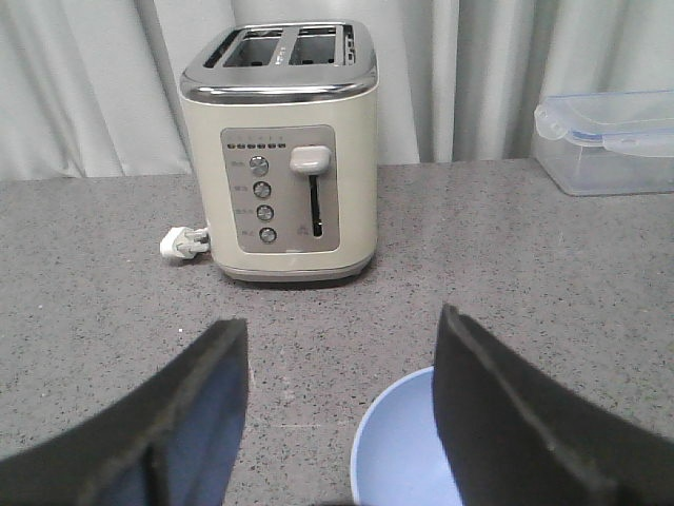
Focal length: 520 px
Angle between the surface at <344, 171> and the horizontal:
88°
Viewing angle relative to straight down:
55°
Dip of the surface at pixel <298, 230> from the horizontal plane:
88°
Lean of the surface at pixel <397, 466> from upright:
35°
